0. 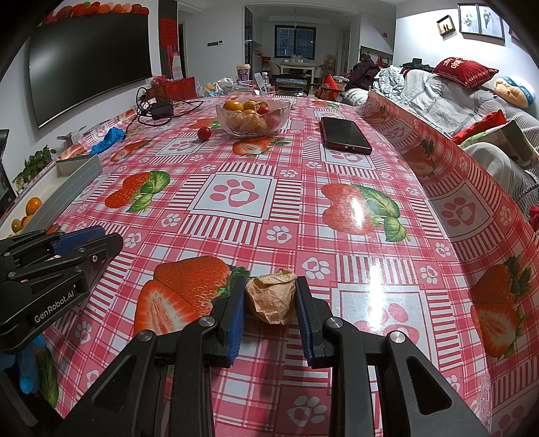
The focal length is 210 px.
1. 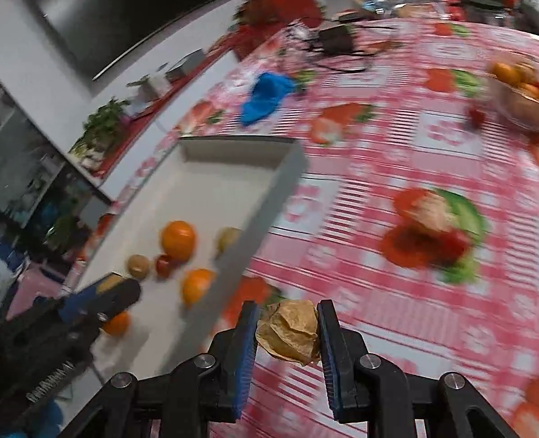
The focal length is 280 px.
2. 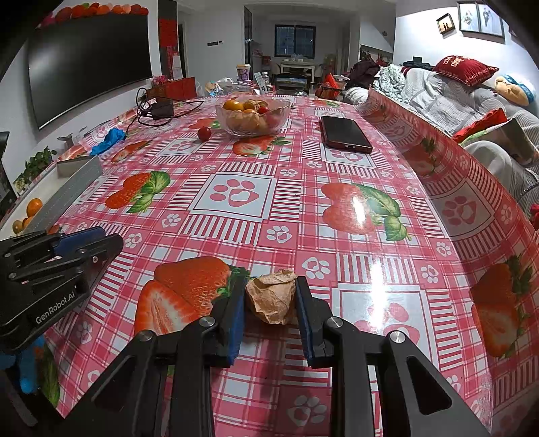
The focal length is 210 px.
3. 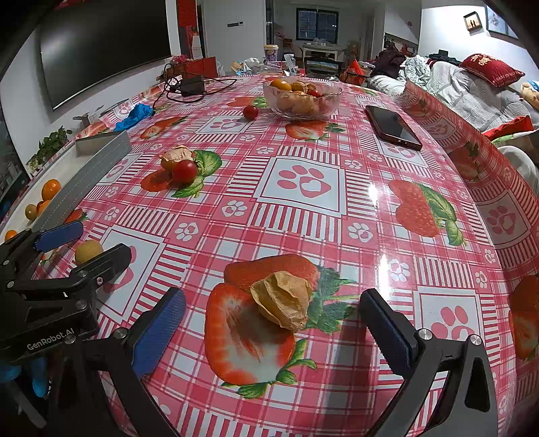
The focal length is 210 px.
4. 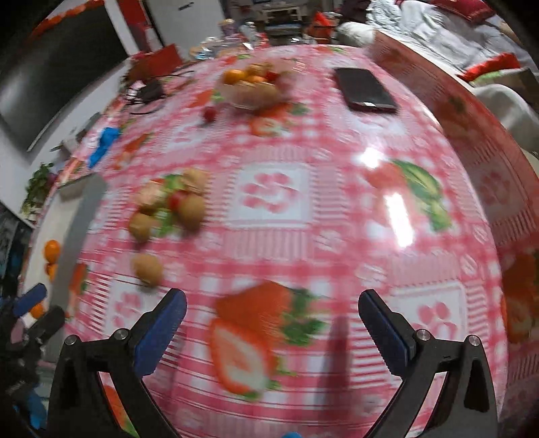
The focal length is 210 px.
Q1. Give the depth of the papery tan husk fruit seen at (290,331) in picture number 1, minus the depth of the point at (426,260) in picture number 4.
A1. -22 mm

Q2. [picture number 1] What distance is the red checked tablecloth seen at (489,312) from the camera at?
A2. approximately 129 mm

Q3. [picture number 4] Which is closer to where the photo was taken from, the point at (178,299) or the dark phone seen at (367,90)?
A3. the point at (178,299)

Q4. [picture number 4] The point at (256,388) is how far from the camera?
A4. approximately 108 mm

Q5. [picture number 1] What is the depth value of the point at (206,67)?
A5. approximately 1796 mm

